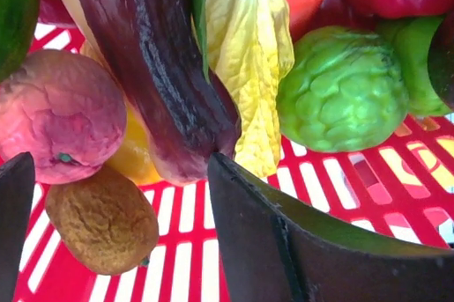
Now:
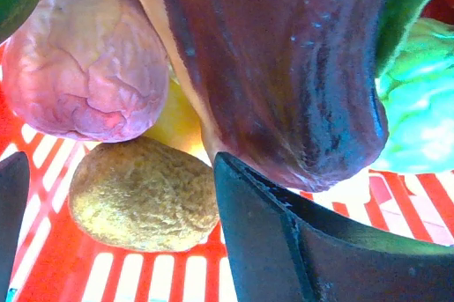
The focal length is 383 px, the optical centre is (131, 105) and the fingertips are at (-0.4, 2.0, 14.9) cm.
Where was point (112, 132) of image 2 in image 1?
[84, 137]
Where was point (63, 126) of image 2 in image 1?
[42, 140]
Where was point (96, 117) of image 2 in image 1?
[64, 123]
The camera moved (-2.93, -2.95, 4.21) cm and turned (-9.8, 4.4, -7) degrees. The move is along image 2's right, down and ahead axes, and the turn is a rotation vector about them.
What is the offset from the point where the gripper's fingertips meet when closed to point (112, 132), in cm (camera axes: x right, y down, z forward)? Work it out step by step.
Same point in image 1: (84, 137)
Lens distortion: small
Corrected for the turn = (84, 137) rotated by (9.8, -4.4, 7) degrees = (54, 64)
Shift in y = 64 − 132 = -68 px
Pixels from centre = 64 − 105 = -41 px
Depth = (focal length × move down − pixels from centre × move ahead) ÷ shift = (383 × (-2.95) − (-41) × 4.21) ÷ (-68) = (-1129.85 − (-172.61)) ÷ (-68) = -957.24 ÷ (-68) = 14.1 cm
Right of the camera = (x − centre x) × depth ÷ focal length = (112 − 131) × 14.1 ÷ 383 = -0.7 cm
Down from the camera = (y − centre y) × depth ÷ focal length = (132 − 105) × 14.1 ÷ 383 = 1.0 cm
From the fingertips = (right, down, depth) − fingertips = (-0.7, 1.0, 14.1) − (-0.4, 2.0, 14.9) = (-0.3, -1.0, -0.8) cm
Between the fingers? maybe
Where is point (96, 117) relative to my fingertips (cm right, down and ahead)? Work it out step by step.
Same point in image 1: (64, 123)
Lens distortion: small
Corrected for the turn = (64, 123) rotated by (9.8, -4.4, 7) degrees = (35, 47)
Shift in y = 47 − 117 = -70 px
Pixels from centre = 47 − 105 = -58 px
Depth = (focal length × move down − pixels from centre × move ahead) ÷ shift = (383 × (-2.95) − (-58) × 4.21) ÷ (-70) = (-1129.85 − (-244.18)) ÷ (-70) = -885.67 ÷ (-70) = 12.7 cm
Right of the camera = (x − centre x) × depth ÷ focal length = (96 − 131) × 12.7 ÷ 383 = -1.2 cm
Down from the camera = (y − centre y) × depth ÷ focal length = (117 − 105) × 12.7 ÷ 383 = 0.4 cm
From the fingertips = (right, down, depth) − fingertips = (-1.2, 0.4, 12.7) − (-0.4, 2.0, 14.9) = (-0.8, -1.6, -2.2) cm
Between the fingers? no
